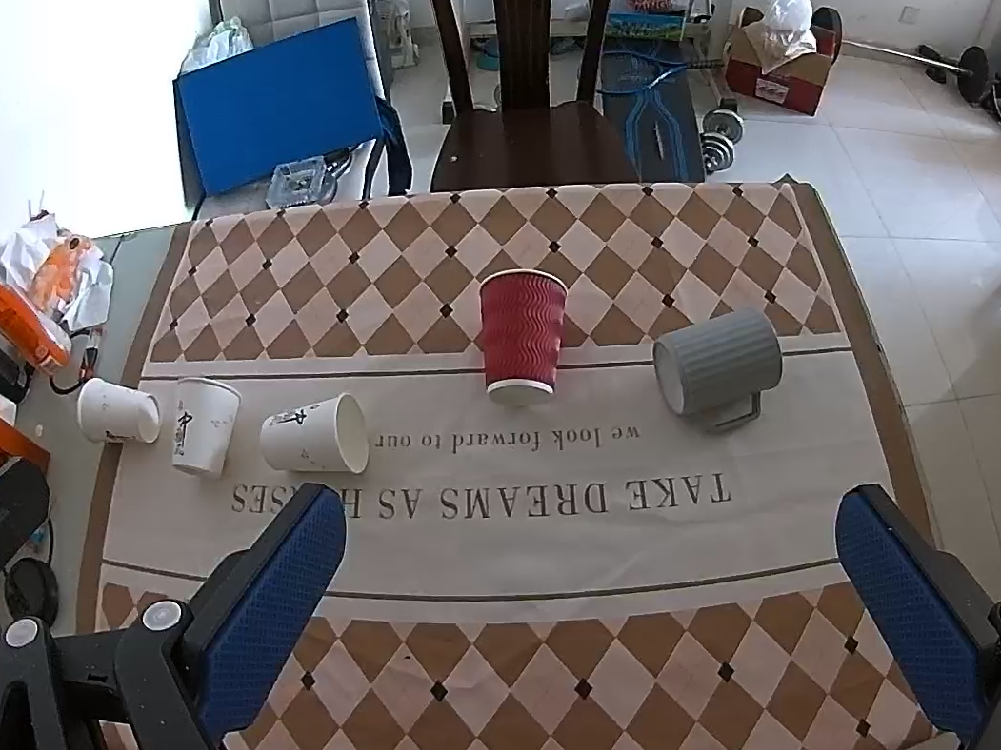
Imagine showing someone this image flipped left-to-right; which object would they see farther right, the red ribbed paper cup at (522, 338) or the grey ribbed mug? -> the red ribbed paper cup
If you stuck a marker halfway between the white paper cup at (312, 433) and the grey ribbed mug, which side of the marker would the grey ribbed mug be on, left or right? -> right
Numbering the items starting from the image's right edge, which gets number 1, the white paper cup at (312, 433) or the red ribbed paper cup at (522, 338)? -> the red ribbed paper cup
